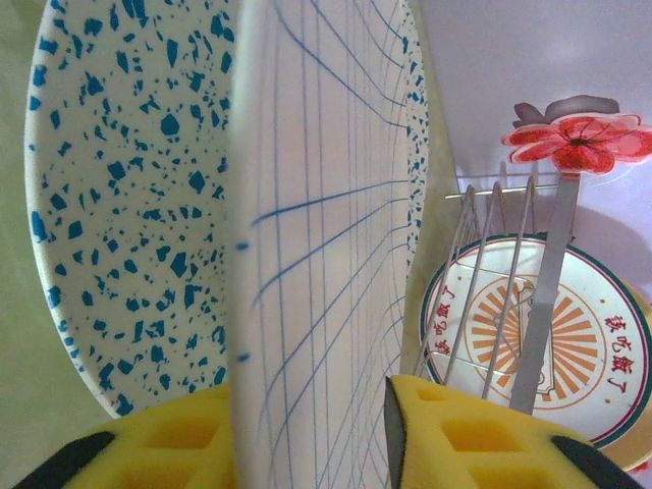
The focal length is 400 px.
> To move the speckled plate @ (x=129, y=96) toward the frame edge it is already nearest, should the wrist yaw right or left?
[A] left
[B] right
[B]
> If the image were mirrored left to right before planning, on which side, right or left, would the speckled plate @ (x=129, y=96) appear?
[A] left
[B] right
[B]
